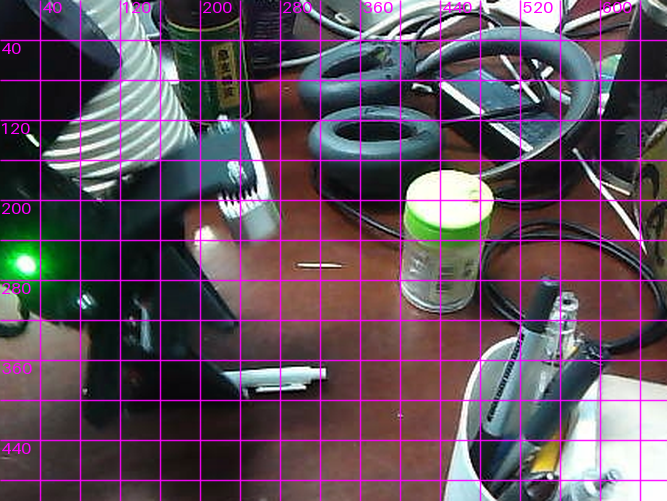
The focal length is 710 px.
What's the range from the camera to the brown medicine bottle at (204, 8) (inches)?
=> About 20 in.
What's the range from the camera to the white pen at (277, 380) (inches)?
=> About 16 in.
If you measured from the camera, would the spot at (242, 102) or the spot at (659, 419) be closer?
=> The spot at (659, 419).
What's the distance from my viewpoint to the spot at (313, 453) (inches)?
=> About 16 in.
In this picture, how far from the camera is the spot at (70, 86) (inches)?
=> About 11 in.
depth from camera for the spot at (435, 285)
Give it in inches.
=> About 18 in.
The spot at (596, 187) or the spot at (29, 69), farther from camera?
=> The spot at (596, 187).
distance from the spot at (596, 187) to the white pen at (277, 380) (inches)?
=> About 11 in.
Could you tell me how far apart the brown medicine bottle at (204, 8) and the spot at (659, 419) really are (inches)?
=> About 15 in.
